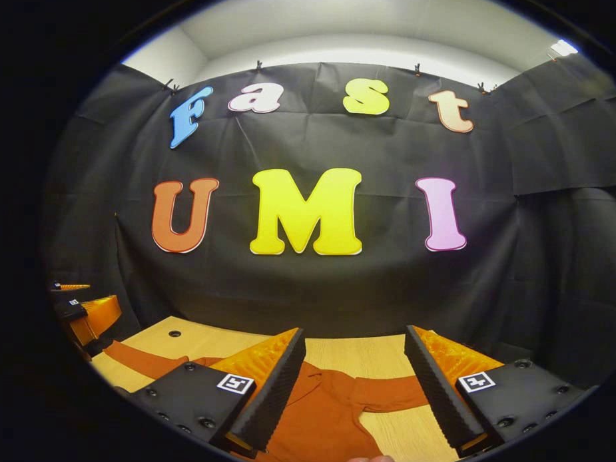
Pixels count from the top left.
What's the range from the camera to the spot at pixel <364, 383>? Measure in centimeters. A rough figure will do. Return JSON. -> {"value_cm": 37}
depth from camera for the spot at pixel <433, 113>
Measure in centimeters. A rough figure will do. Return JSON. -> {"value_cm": 70}
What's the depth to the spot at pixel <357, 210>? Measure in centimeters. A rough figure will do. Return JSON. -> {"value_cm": 68}
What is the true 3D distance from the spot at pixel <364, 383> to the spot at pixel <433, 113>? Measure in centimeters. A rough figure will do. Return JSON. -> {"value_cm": 116}
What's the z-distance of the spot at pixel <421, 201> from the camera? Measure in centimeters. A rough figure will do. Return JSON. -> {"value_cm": 67}
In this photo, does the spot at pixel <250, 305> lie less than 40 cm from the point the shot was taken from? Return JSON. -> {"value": false}
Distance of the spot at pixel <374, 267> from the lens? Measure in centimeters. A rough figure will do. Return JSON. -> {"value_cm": 66}
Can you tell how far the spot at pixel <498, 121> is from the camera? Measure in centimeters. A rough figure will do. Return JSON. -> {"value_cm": 63}
